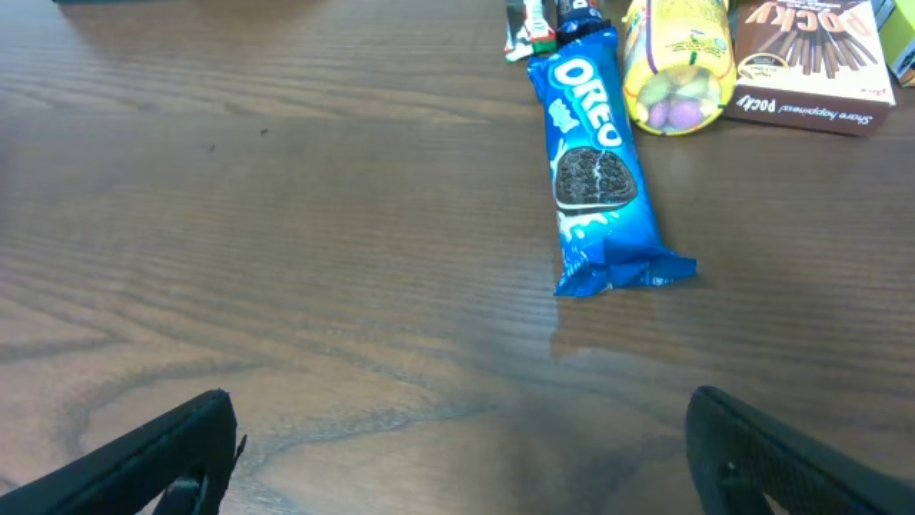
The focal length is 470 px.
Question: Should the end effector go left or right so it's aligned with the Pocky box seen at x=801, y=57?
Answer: right

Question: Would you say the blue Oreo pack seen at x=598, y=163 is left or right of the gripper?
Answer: right

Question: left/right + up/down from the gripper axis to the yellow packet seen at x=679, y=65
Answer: right: 11.4 centimetres / up: 6.2 centimetres

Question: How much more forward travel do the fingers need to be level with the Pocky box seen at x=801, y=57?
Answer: 20.9 centimetres

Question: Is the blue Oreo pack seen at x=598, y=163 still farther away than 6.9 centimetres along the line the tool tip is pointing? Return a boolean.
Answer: true

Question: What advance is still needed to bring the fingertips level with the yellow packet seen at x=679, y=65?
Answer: 18.1 centimetres

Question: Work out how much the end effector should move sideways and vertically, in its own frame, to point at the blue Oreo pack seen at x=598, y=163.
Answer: right: 6.6 centimetres / up: 2.1 centimetres

